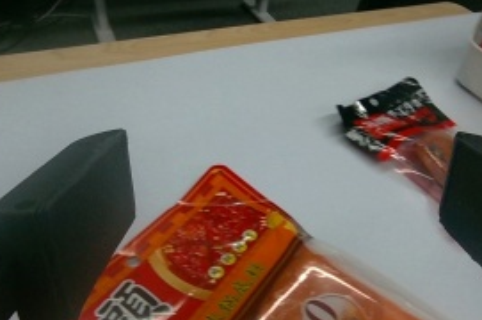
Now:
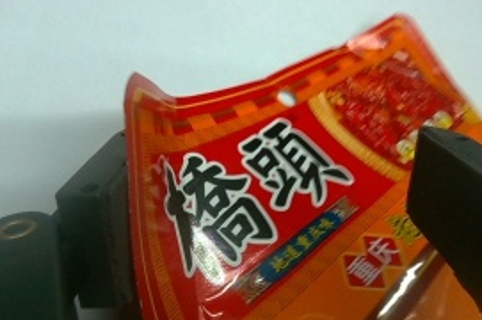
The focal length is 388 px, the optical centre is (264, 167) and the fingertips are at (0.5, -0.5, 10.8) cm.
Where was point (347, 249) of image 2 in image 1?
out of view
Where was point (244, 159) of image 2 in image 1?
out of view
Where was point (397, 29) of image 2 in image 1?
[217, 174]
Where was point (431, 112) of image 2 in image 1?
[241, 232]
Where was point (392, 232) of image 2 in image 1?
out of view
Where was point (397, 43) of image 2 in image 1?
[217, 186]
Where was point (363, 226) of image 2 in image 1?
out of view
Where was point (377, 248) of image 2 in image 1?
out of view
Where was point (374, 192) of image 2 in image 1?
[187, 314]
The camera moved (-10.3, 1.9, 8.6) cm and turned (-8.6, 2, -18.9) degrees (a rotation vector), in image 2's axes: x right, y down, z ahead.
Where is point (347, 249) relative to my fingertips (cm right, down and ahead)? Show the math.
Match in image 1: out of view, so can't triangulate
Estimated depth ≈ 11.3 cm
Right of the camera = (x - centre x) * depth / focal length = (347 - 264) * 11.3 / 388 = 2.4 cm
Down from the camera = (y - centre y) * depth / focal length = (249 - 167) * 11.3 / 388 = 2.4 cm
From the fingertips = (right, down, depth) - fingertips = (2.4, 2.4, 11.3) - (0.5, -0.5, 10.8) = (1.9, 2.9, 0.5) cm
Is that point where the fingertips would close? no
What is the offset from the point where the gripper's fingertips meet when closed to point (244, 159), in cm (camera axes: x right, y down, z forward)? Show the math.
Match in image 1: out of view, so can't triangulate
Estimated depth ≈ 12.0 cm
Right of the camera = (x - centre x) * depth / focal length = (244 - 264) * 12.0 / 388 = -0.6 cm
Down from the camera = (y - centre y) * depth / focal length = (159 - 167) * 12.0 / 388 = -0.2 cm
From the fingertips = (right, down, depth) - fingertips = (-0.6, -0.2, 12.0) - (0.5, -0.5, 10.8) = (-1.1, 0.3, 1.2) cm
Is that point where the fingertips would close? maybe
